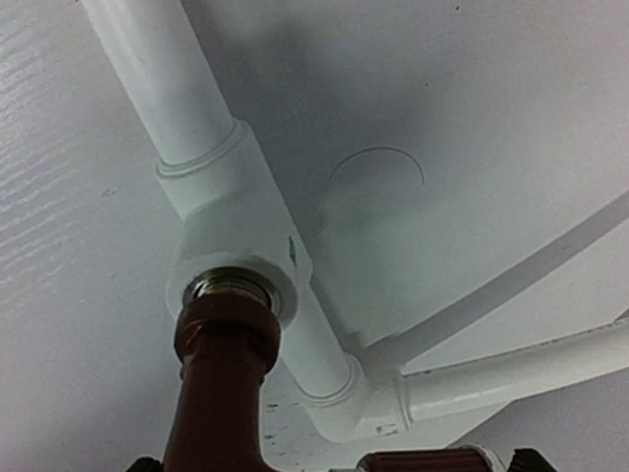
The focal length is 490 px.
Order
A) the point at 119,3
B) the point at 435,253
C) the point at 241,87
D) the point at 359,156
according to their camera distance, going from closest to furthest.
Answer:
the point at 119,3 → the point at 241,87 → the point at 359,156 → the point at 435,253

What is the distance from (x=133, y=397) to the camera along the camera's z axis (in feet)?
0.677

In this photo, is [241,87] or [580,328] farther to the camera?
[580,328]

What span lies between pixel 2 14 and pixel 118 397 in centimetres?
16.4

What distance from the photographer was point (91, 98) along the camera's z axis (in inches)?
5.62

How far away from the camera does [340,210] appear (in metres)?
0.202

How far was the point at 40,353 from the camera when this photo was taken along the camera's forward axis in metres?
0.177

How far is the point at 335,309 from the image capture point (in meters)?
0.228

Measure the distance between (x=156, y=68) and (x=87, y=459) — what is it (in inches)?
7.70

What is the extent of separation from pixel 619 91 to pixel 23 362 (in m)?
0.337

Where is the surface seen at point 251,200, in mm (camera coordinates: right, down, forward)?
(-20, -11, 151)

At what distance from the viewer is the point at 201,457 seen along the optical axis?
0.271 ft

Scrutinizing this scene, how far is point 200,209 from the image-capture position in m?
0.148

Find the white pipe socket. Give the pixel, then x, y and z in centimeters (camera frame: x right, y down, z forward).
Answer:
(265, 267), at (-1.3, 0.9, 13.3)

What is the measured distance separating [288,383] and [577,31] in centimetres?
23.2

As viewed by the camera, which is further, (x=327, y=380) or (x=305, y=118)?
(x=327, y=380)

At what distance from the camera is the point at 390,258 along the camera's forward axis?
226mm

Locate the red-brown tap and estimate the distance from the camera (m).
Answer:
(223, 442), 0.086 m

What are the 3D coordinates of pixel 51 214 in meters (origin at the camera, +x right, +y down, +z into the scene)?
(-0.092, -0.007, 0.155)
